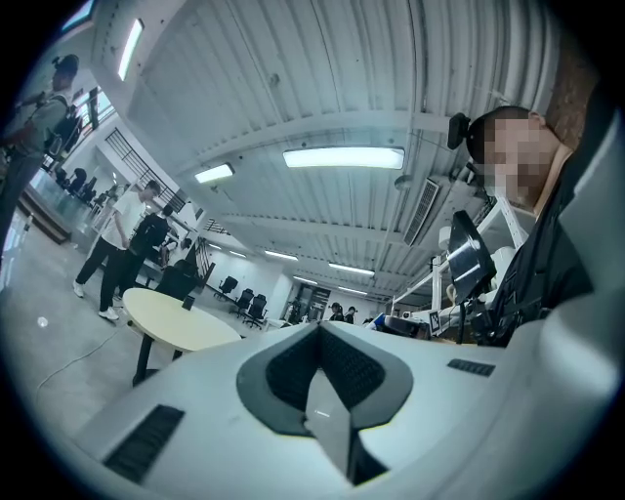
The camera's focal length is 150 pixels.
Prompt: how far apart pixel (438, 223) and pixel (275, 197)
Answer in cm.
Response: Somewhere around 272.3 cm.

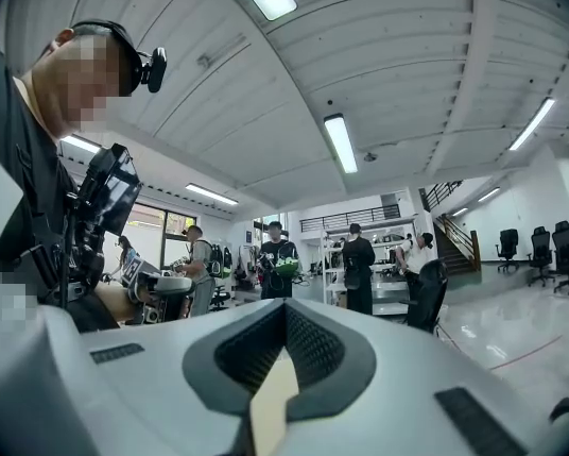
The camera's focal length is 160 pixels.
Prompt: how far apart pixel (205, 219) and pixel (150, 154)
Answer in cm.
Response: Somewhere around 265.6 cm.

